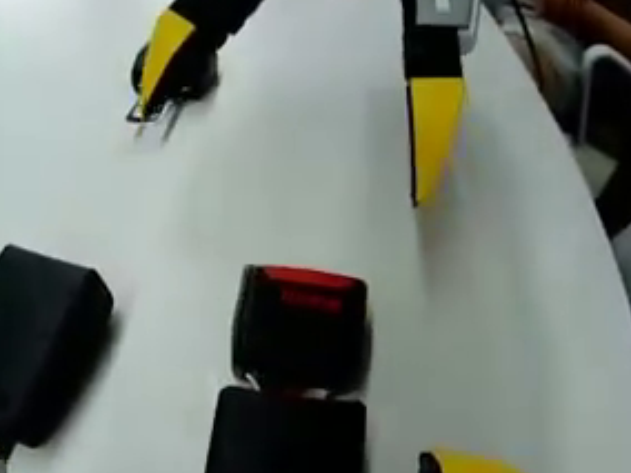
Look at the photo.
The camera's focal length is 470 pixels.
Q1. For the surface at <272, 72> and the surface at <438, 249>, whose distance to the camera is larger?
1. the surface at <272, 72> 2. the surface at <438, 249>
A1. 1. the surface at <272, 72>

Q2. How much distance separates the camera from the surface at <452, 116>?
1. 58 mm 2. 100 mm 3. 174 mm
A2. 3. 174 mm

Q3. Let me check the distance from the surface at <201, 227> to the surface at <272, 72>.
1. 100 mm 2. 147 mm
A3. 2. 147 mm

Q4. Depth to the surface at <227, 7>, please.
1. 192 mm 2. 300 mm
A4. 1. 192 mm

